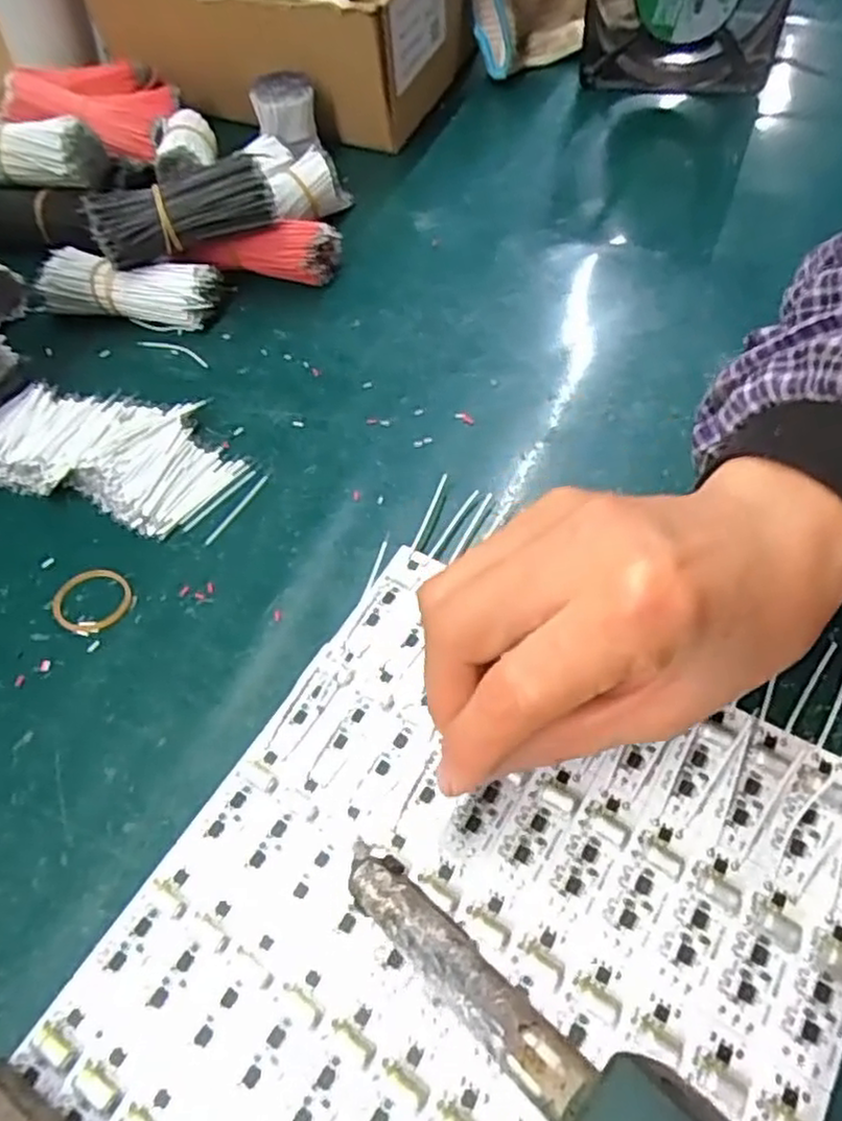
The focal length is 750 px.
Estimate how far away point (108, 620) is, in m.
0.30
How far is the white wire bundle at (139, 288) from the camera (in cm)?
40.5
